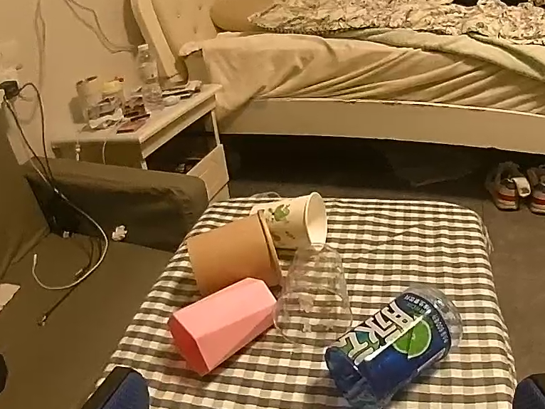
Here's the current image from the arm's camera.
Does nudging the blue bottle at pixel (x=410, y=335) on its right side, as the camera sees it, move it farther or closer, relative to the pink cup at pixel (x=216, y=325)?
Closer

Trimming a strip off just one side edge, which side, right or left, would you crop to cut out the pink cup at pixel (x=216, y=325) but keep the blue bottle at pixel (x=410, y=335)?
Left

